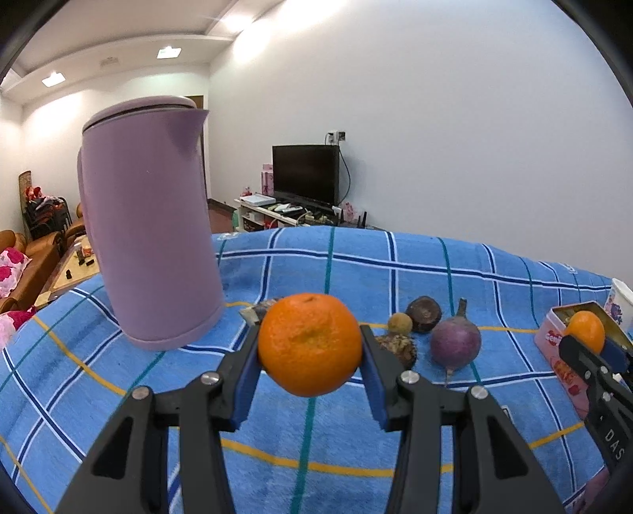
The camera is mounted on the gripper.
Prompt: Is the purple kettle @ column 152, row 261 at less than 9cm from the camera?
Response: no

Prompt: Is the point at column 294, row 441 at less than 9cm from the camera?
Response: no

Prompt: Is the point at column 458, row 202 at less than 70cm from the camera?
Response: no

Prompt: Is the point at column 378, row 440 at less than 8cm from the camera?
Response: no

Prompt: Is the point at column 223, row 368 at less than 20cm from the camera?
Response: yes

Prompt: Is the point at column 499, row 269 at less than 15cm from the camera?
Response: no

